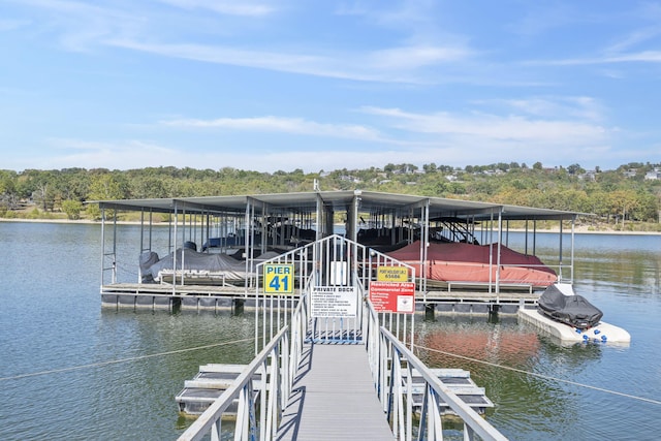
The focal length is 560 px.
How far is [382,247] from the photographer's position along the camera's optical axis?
2666 centimetres

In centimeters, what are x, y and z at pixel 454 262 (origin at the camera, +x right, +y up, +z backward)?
(481, -164, -2178)

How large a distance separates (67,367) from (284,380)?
26.0ft

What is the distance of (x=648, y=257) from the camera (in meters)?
49.9

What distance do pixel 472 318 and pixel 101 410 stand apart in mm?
13093

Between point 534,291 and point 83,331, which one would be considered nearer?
point 83,331

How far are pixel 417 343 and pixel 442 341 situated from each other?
2.81 ft

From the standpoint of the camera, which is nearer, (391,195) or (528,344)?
(528,344)

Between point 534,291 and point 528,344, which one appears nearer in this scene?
point 528,344

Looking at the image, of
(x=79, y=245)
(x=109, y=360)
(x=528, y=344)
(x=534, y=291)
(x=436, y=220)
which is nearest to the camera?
(x=109, y=360)

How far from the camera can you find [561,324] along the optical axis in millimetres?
17406

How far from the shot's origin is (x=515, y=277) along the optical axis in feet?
70.4

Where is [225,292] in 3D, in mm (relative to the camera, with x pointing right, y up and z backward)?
(-3688, -2543, -19828)

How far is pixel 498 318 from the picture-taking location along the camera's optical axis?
1977cm

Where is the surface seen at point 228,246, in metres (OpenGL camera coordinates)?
(-5.82, -1.48, -32.25)

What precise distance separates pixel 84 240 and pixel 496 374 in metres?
48.0

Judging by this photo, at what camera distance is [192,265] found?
21219 millimetres

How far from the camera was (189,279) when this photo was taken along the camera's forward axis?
21.1 metres

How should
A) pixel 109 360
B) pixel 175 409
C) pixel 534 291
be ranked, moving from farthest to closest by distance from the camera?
1. pixel 534 291
2. pixel 109 360
3. pixel 175 409

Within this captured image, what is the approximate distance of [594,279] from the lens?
32.6 m

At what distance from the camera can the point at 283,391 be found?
740 centimetres

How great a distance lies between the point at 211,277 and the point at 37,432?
38.7 ft

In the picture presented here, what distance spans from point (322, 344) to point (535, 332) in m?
9.86
